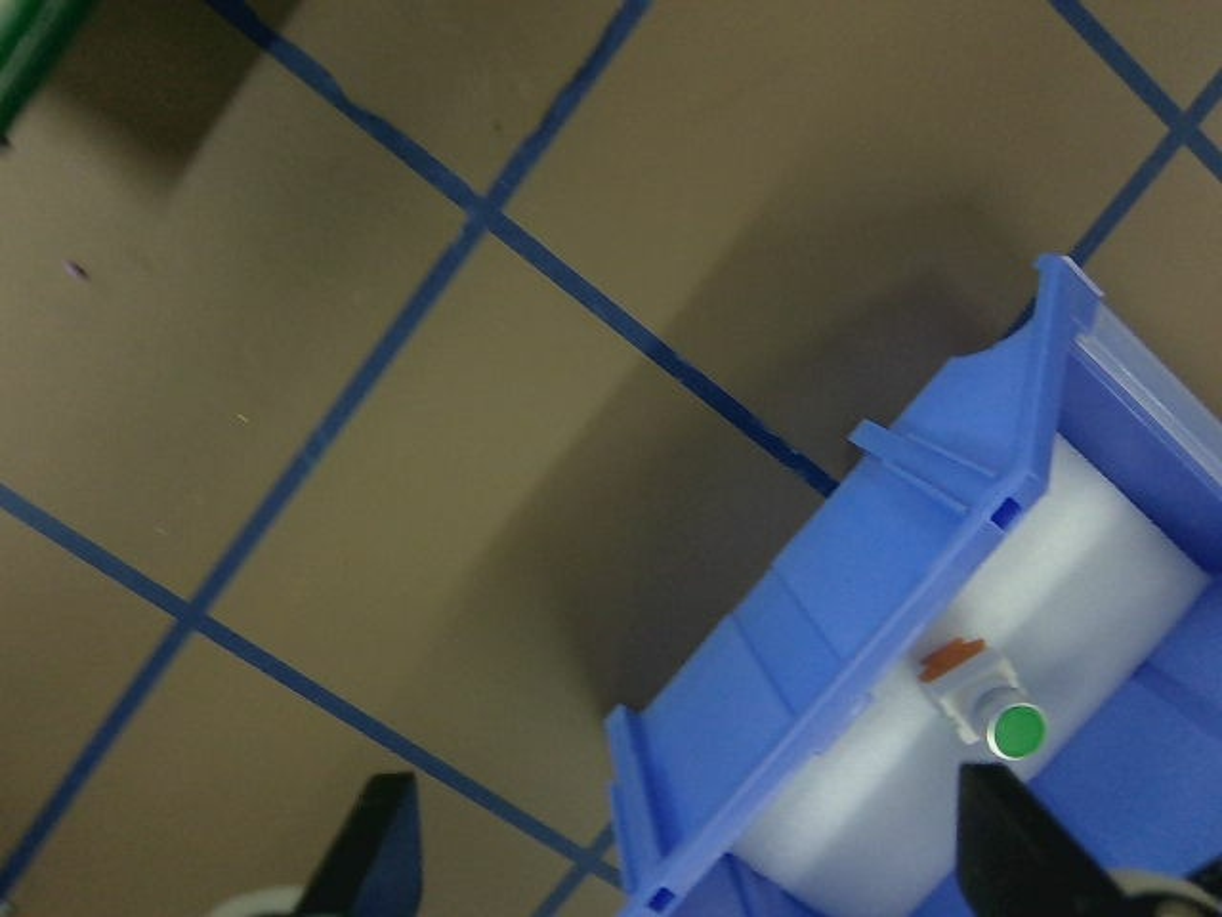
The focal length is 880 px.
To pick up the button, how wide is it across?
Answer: Around 28 mm across.
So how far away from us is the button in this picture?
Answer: The camera is 418 mm from the button.
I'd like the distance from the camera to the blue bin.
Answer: I'd say 323 mm.
